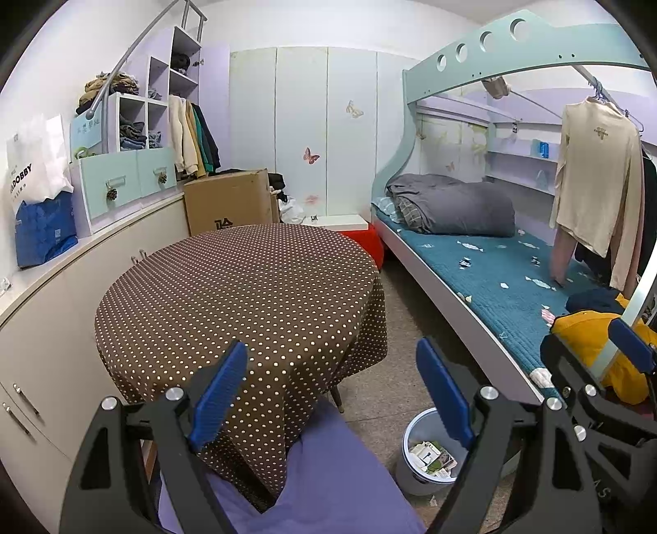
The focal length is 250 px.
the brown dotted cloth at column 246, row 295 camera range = 37 centimetres
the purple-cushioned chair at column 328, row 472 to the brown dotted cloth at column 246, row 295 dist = 29 centimetres
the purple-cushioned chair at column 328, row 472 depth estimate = 27 centimetres
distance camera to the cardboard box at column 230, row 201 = 121 centimetres
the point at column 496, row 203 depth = 140 centimetres
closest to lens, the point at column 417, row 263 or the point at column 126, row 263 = the point at column 126, row 263
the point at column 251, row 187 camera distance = 120 centimetres
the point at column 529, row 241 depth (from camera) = 141 centimetres
